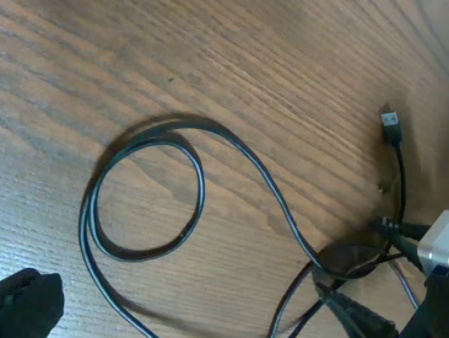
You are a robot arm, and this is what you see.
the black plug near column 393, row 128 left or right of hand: right
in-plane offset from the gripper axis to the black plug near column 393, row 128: 12.9 cm to the right / 6.3 cm down
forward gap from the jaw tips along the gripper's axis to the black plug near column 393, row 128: 25.5 cm
